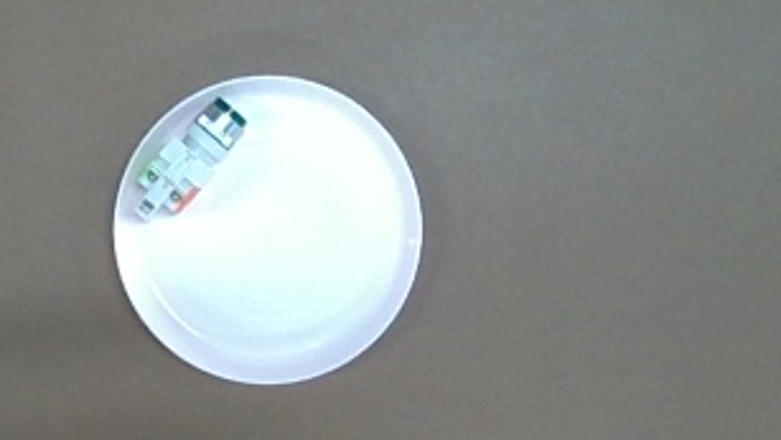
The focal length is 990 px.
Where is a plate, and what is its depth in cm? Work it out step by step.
Position in the image: (283, 270)
Opposite edges: (115, 230), (421, 230)
Size in the image = 421 − 115 = 306 px
Actual size ≈ 18.4 cm
Distance = focal length × actual size / size in the image = 990 × 18.4 / 306 = 59.5 cm
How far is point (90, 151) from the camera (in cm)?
60.3
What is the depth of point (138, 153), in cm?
58.3
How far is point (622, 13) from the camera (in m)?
0.583
